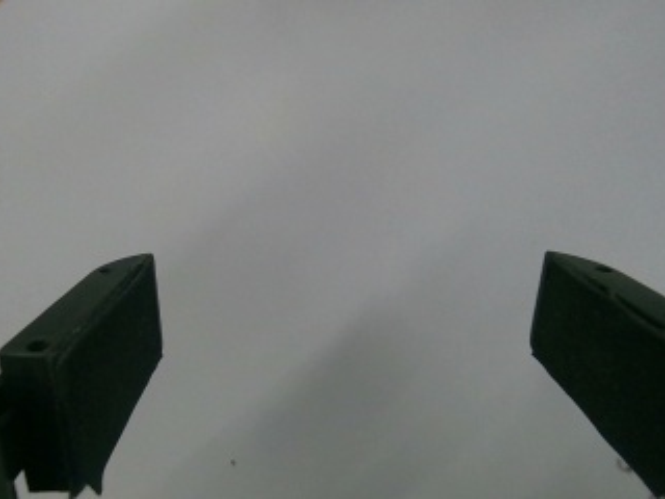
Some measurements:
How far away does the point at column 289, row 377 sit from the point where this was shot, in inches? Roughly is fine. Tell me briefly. Close to 6 inches.
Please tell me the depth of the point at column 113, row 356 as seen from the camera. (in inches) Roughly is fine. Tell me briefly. It's about 3 inches away.
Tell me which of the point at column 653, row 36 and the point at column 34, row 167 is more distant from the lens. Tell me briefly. The farther one is the point at column 34, row 167.
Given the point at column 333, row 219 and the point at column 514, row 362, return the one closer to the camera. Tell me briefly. The point at column 514, row 362 is nearer the lens.
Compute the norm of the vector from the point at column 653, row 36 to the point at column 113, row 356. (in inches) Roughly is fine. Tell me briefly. 9 inches or so.
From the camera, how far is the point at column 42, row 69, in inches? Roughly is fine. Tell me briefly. Looks like 10 inches.
